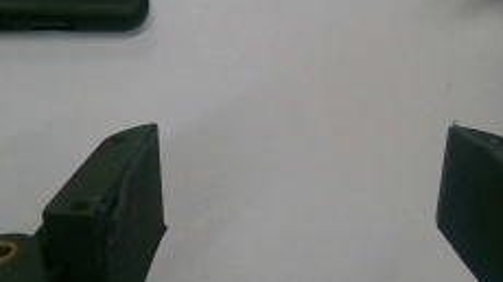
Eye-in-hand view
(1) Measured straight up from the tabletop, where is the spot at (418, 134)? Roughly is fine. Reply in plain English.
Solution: It's 0.00 m up.
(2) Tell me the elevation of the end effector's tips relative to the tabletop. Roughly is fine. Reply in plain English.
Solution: The tips are 0.06 m up.
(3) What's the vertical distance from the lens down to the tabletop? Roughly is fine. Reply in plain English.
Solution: It's 0.15 m up.
